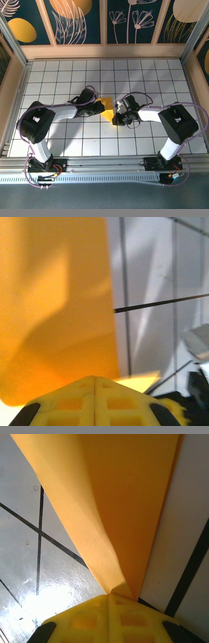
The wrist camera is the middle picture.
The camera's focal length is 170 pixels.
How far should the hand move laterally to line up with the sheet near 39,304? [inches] Estimate: 1.3 in to the left.
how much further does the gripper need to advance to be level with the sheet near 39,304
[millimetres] Approx. 31 mm.
